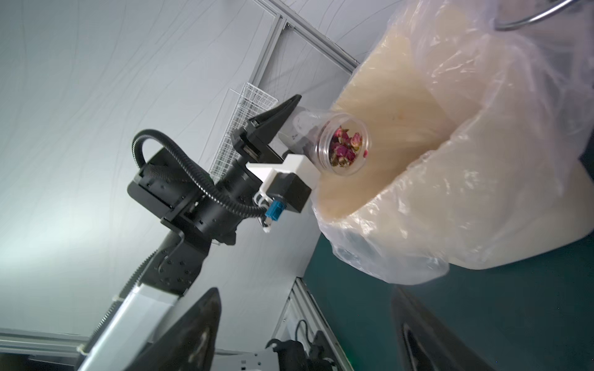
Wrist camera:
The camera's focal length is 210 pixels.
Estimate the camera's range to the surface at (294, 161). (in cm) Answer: Around 20.1 centimetres.
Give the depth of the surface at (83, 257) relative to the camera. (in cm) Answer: Around 54.5 centimetres.
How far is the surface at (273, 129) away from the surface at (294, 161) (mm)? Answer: Around 64 millimetres.
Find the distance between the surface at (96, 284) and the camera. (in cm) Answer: Around 56.0 centimetres.
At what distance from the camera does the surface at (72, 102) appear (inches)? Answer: Around 19.9 inches.
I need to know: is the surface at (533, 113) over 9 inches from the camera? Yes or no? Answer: No.
